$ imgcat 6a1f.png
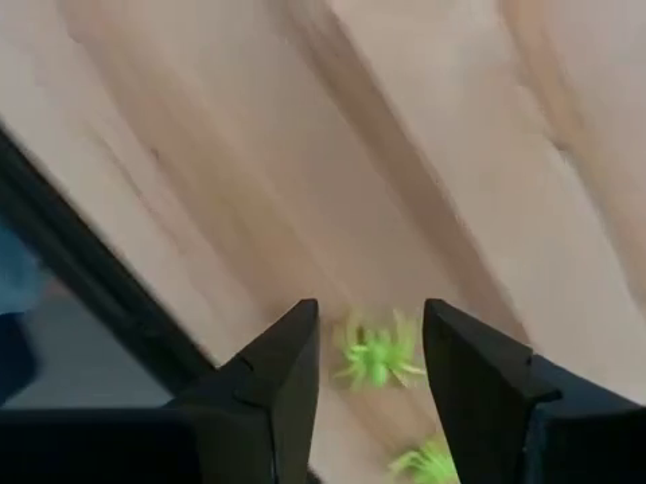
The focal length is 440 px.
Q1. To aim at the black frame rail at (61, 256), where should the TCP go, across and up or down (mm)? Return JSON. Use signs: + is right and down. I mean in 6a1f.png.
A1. {"right_mm": -100, "down_mm": -2}

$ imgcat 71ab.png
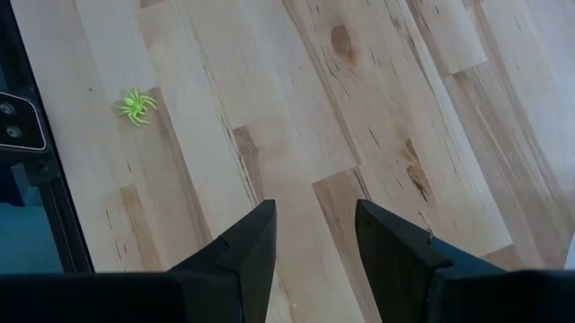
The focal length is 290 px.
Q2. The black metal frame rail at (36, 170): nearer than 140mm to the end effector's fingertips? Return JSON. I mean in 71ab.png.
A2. {"estimate": false}

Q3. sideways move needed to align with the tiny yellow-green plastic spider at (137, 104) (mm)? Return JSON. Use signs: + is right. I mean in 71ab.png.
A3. {"right_mm": -140}

